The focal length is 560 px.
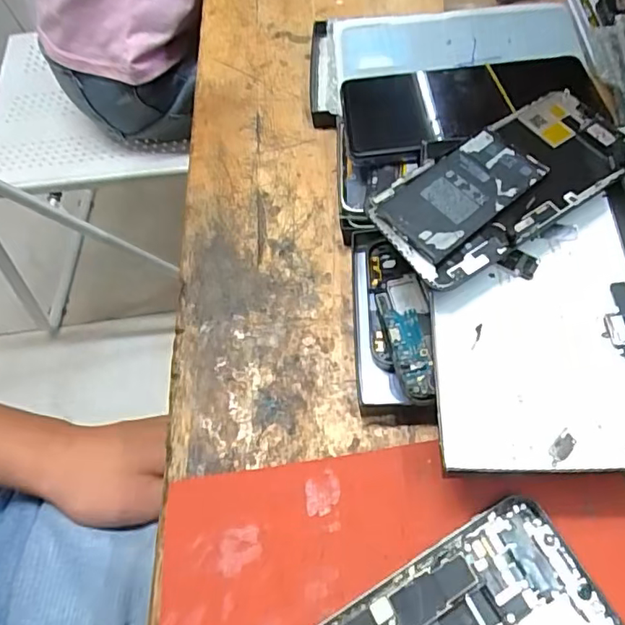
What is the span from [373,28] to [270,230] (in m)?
0.161

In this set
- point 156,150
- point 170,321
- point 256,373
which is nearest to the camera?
point 256,373

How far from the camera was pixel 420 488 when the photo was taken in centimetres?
25.3

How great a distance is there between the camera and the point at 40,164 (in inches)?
32.11

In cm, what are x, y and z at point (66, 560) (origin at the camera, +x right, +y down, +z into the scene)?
(-14.2, 14.3, 36.1)

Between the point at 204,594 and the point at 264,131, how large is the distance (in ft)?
0.895

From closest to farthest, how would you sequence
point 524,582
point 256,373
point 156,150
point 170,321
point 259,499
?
point 524,582 < point 259,499 < point 256,373 < point 156,150 < point 170,321

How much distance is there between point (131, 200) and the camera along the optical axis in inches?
48.07

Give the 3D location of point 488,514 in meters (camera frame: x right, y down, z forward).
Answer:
(0.075, 0.085, 0.238)

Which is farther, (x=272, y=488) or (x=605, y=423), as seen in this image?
(x=272, y=488)

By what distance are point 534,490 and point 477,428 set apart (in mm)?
37

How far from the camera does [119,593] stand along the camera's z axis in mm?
350

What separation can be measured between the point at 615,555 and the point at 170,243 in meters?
1.165

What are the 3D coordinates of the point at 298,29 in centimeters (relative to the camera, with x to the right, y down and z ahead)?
(-1.2, -22.8, 42.9)

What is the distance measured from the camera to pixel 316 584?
244mm

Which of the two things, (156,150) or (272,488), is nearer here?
(272,488)

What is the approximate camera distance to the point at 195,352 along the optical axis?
30.6 centimetres

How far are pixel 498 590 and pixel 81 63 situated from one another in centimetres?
68.2

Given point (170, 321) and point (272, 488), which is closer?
point (272, 488)

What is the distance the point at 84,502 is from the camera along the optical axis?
0.368 meters

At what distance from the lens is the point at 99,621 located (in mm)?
350

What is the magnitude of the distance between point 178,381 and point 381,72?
0.227 m

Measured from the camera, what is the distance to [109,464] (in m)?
0.378
